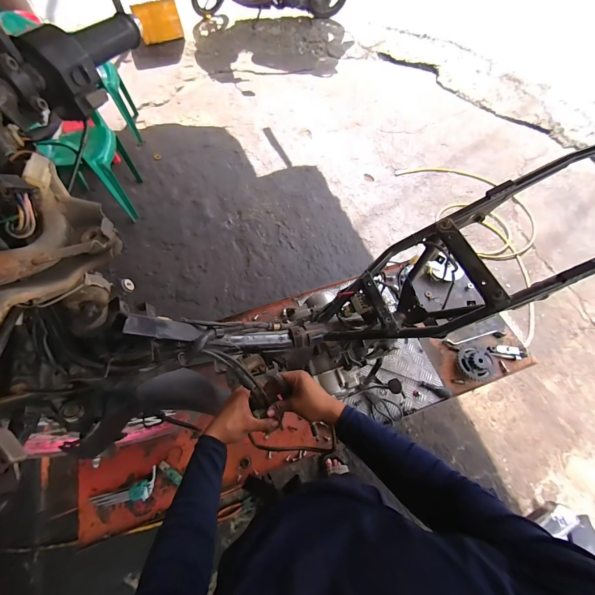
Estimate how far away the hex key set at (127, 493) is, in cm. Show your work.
Edges: (92, 502), (156, 469)
True size: about 23.1 cm
Apparent size = sqrt((156 - 92)^2 + (502 - 469)^2) = 72 px
Focal length: about 280 px
Distance = focal length * true size / apparent size = 280 * 23.1 / 72 = 89.8 cm
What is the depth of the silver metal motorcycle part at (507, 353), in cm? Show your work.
Edges: (487, 349), (528, 355)
True size: about 16.4 cm
Apparent size = sqrt((528 - 487)^2 + (355 - 349)^2) = 41 px
Distance = focal length * true size / apparent size = 280 * 16.4 / 41 = 112.0 cm
